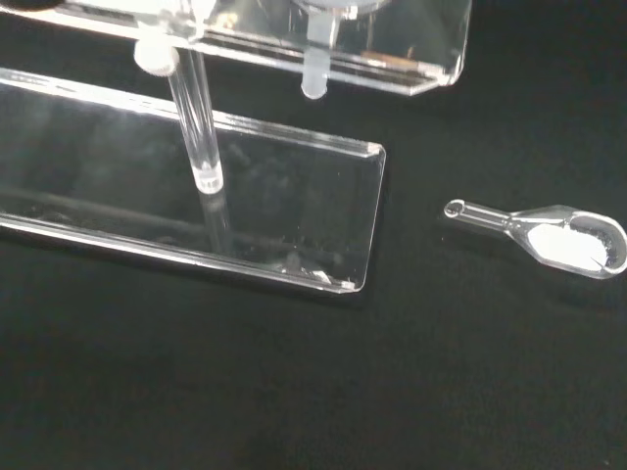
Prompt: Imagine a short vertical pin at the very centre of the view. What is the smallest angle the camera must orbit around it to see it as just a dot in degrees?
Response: roughly 22 deg

